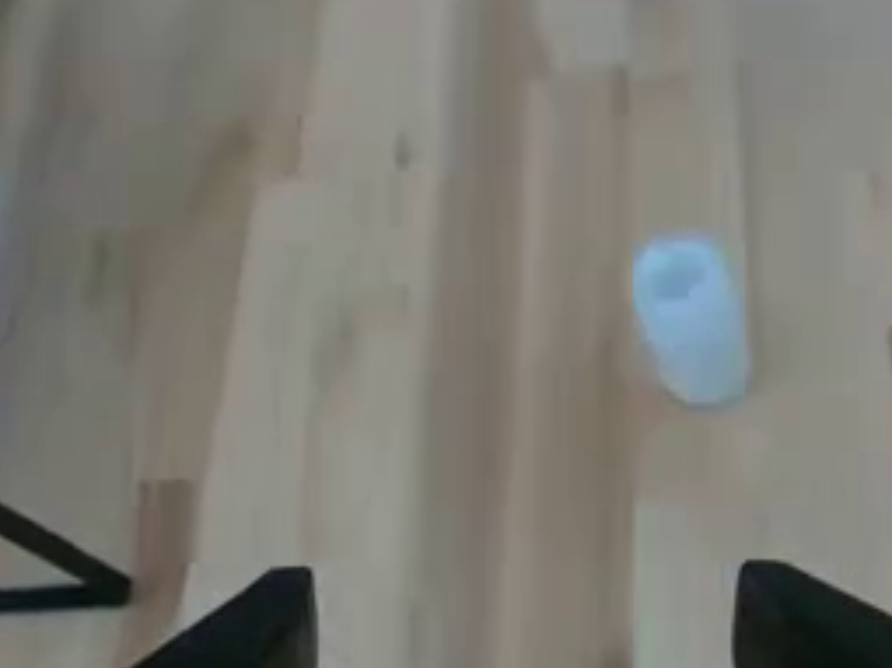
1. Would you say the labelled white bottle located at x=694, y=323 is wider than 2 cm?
Yes.
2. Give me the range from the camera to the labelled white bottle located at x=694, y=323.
35.3 cm.
